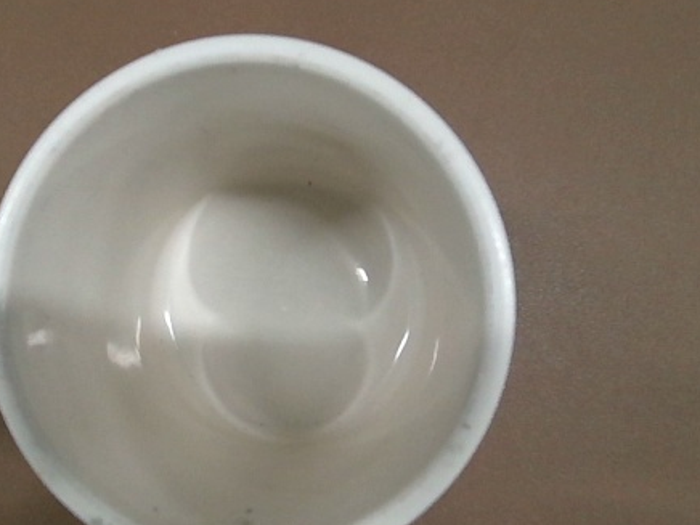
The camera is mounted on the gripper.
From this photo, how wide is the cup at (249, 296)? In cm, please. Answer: Around 9.0 centimetres
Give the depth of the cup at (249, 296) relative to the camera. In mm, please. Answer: Around 188 millimetres
